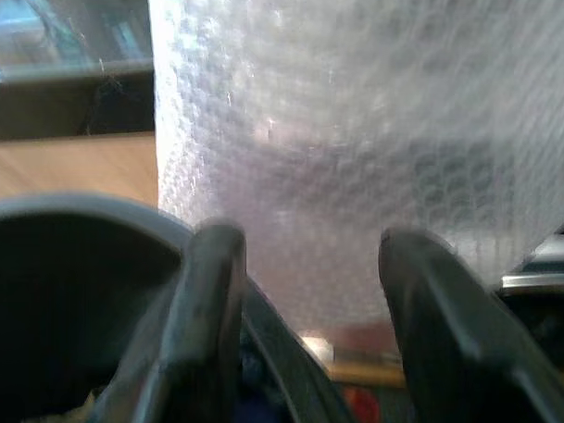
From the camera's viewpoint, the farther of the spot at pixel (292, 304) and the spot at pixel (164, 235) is the spot at pixel (292, 304).
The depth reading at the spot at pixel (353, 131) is 13cm.
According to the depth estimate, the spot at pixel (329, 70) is 11cm from the camera.
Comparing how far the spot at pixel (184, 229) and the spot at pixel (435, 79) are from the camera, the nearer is the spot at pixel (435, 79).
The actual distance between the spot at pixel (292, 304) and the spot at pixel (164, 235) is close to 8cm.
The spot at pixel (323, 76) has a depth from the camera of 11cm.
